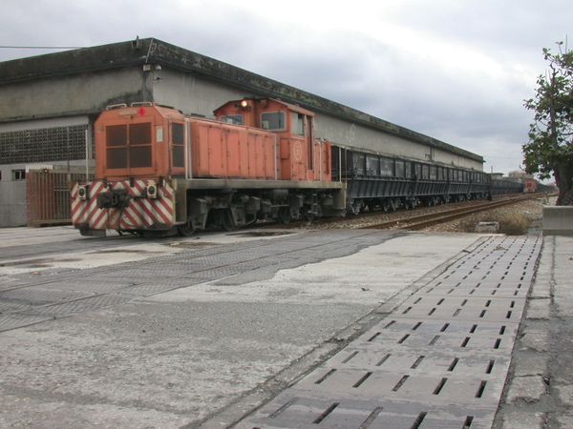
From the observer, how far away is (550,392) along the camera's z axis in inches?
118

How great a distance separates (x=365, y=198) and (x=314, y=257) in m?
14.8

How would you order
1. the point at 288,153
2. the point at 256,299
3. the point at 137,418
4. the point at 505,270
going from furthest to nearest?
1. the point at 288,153
2. the point at 505,270
3. the point at 256,299
4. the point at 137,418

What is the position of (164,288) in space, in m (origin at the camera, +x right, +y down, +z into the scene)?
(-1.36, 0.83, 6.11)

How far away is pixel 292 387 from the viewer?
3105 mm

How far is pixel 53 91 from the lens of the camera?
22.0 metres

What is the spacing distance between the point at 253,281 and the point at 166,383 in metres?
3.34

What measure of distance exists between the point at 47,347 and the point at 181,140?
29.8 feet

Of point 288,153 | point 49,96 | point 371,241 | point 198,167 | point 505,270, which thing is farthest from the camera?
point 49,96

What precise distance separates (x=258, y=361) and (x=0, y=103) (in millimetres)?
23932

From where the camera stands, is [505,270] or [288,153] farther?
[288,153]

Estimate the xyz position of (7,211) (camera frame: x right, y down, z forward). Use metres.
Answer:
(-10.00, -0.12, 19.55)

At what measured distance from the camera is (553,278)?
6340mm

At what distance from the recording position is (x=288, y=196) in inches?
655

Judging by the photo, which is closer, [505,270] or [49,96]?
[505,270]

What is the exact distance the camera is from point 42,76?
2198 centimetres

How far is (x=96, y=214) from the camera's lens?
1251 cm

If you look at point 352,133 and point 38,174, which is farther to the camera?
point 352,133

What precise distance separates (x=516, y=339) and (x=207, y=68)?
64.4 feet

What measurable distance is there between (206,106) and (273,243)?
13.0m

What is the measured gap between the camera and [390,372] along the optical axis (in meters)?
3.34

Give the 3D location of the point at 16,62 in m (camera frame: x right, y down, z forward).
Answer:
(-11.14, -6.29, 22.55)

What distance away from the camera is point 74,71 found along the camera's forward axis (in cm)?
2122
